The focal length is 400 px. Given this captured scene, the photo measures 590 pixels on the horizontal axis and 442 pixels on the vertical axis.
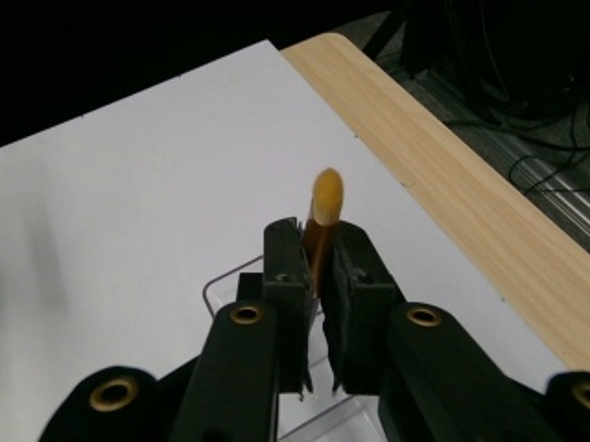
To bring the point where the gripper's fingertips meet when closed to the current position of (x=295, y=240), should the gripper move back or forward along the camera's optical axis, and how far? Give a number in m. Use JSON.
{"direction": "back", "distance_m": 0.019}

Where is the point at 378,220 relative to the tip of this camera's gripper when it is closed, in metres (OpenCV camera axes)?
(0.071, -0.007, 0.243)

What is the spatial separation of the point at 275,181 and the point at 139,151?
15.7 centimetres

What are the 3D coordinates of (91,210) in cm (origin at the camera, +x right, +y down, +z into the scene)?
(-20.2, -1.0, 38.4)

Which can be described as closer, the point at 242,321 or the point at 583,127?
the point at 242,321

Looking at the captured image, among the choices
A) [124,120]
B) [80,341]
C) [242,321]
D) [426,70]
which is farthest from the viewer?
[426,70]

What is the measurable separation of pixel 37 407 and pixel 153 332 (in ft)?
0.324

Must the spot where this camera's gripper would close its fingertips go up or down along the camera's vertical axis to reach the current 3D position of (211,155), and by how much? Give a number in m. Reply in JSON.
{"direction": "up", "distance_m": 0.074}

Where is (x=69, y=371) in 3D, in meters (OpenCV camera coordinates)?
(-0.176, 0.117, 0.301)

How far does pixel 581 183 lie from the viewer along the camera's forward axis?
1.185m

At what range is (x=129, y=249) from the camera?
357 millimetres

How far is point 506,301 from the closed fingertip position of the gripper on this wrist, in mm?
258

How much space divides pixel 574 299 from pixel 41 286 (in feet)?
1.466

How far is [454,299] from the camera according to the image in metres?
0.313

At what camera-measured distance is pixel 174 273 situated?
34.1 centimetres

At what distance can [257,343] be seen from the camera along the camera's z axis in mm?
63

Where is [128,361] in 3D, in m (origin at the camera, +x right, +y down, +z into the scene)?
(-0.129, 0.109, 0.301)

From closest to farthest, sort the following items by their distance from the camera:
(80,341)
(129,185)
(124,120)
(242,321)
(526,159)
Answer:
1. (242,321)
2. (80,341)
3. (129,185)
4. (124,120)
5. (526,159)

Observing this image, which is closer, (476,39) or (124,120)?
(124,120)

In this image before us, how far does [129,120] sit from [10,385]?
289mm

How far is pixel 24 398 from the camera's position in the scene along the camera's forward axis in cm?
29.1

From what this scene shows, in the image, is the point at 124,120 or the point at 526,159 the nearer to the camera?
the point at 124,120

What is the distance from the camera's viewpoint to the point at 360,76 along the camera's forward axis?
49.5 centimetres

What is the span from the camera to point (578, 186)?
1178 mm

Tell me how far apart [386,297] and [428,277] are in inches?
10.45

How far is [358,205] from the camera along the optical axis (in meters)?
0.366

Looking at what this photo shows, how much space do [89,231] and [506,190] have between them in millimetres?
398
